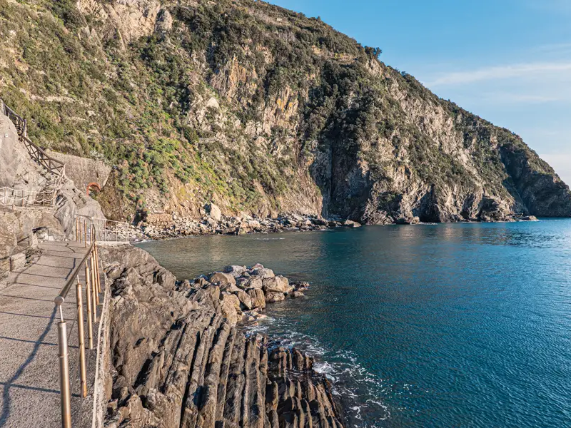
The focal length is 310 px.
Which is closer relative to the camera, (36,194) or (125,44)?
(36,194)

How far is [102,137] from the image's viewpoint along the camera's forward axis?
52.4 meters

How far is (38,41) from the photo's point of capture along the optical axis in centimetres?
5188

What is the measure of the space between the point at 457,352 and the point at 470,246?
1416 inches

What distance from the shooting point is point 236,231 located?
184 ft

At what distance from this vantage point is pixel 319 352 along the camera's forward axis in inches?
586

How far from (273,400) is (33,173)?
17.9 m

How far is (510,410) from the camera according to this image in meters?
11.3

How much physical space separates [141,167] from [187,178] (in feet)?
27.1

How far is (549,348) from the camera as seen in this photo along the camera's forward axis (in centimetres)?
1557

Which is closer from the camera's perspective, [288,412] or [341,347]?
[288,412]

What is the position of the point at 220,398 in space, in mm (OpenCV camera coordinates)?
(-2048, 5771, 9768)

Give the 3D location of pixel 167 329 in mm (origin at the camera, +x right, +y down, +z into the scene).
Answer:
(-4120, 4039, 10872)

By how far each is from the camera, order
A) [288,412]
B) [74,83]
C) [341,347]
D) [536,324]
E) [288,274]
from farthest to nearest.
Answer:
[74,83]
[288,274]
[536,324]
[341,347]
[288,412]

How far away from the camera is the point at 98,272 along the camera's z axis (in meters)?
8.82

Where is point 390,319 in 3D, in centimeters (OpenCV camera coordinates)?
(624, 633, 1869)

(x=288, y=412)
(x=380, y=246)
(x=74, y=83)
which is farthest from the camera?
(x=74, y=83)

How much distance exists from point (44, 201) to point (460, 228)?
250ft

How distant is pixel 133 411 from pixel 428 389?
35.9ft

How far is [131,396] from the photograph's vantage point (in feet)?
21.6

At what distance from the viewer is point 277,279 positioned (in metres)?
23.7

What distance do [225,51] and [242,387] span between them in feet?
277

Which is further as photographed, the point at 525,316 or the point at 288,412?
the point at 525,316
